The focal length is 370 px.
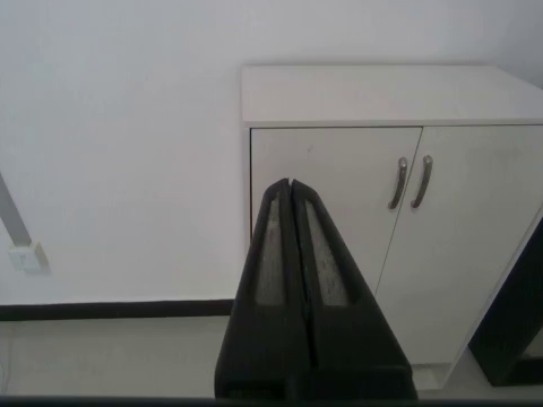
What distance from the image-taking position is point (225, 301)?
1.228 m

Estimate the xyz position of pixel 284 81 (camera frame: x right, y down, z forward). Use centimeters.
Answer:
(2.4, -22.7, 69.6)

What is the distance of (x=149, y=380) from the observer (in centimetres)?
108.5

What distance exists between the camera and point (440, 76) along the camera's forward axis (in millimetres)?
751

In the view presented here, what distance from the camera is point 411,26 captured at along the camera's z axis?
78.3 cm

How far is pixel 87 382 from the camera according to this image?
3.524 feet

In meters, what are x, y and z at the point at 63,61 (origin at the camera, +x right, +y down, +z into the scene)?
(-0.437, -0.299, 0.766)

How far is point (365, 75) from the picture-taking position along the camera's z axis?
2.423 feet

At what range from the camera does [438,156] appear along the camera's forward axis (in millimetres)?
607

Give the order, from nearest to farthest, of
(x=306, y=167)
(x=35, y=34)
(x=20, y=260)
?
(x=306, y=167), (x=35, y=34), (x=20, y=260)

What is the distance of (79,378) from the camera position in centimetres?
108.2

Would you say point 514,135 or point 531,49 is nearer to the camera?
point 514,135

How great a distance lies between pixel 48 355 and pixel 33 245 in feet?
1.231

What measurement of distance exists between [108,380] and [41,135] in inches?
28.77

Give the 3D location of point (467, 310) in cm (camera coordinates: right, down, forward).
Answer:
(45.2, 24.6, 85.6)

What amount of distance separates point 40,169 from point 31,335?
62.6cm

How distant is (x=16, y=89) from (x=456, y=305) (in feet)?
3.581

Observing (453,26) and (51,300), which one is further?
(51,300)

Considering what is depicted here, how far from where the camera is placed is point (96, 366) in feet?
3.640

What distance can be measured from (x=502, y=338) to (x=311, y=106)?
886 mm

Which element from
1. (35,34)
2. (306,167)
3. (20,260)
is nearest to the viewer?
(306,167)

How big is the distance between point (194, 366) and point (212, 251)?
0.364m
